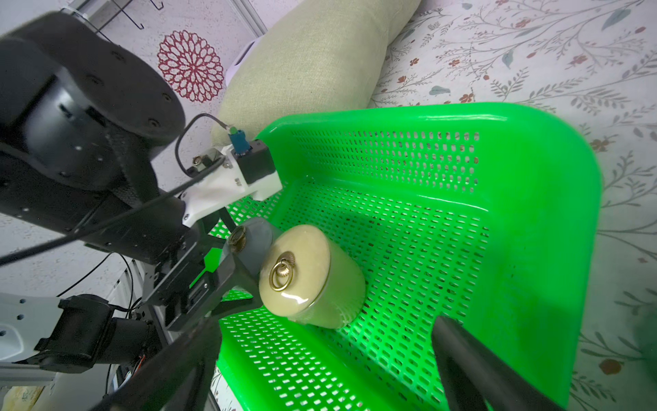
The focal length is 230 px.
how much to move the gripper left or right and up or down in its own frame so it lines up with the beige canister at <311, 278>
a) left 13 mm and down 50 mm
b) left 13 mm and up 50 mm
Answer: a
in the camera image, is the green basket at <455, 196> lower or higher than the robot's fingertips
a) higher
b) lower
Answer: a
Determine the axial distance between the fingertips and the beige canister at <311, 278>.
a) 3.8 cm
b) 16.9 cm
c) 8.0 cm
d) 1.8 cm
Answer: c
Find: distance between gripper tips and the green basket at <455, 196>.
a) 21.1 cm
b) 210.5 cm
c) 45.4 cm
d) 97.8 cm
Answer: a
